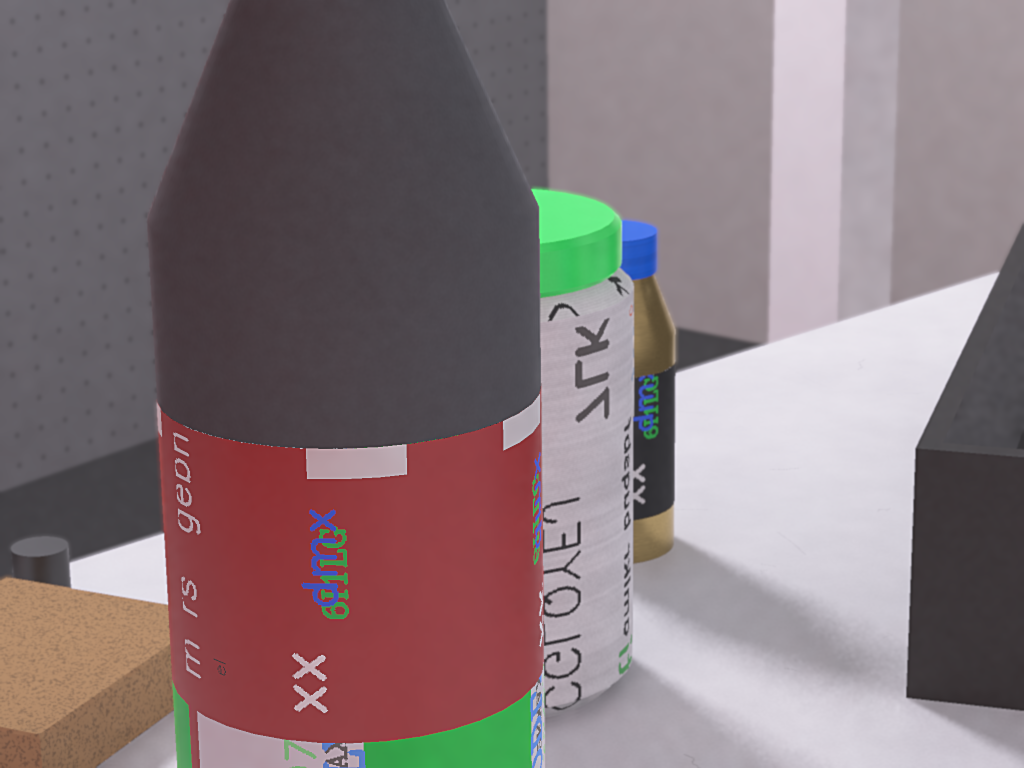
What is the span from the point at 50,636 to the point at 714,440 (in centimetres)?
30.9

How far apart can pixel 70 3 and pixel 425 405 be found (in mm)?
3293

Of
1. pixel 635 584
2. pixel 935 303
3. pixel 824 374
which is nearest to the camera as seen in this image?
pixel 635 584

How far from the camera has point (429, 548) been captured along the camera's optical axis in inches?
18.50

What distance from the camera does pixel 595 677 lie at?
701 mm

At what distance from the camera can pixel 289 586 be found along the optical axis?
1.540 feet

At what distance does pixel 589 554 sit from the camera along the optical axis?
689 mm

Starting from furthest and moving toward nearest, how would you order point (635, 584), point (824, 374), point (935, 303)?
point (935, 303)
point (824, 374)
point (635, 584)

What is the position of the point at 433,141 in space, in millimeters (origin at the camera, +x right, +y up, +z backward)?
(-14, 44, -458)

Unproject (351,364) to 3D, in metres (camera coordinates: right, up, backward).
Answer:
(-0.029, 0.004, -0.455)

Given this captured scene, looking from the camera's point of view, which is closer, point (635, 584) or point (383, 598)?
point (383, 598)

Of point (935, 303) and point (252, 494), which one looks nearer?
point (252, 494)

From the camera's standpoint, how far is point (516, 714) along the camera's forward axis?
495 millimetres

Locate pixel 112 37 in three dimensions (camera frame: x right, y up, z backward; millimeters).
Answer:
(-594, 515, -3721)

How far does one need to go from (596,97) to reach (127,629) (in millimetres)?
3843

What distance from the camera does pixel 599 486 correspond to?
686 mm

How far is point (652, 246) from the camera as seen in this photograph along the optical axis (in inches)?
31.34

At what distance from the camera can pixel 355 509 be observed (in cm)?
46.4

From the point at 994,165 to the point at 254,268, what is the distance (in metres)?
3.684

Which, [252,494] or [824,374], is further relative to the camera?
[824,374]

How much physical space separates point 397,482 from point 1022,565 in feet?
0.920

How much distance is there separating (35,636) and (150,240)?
263 millimetres

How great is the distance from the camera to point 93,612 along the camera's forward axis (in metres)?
0.727
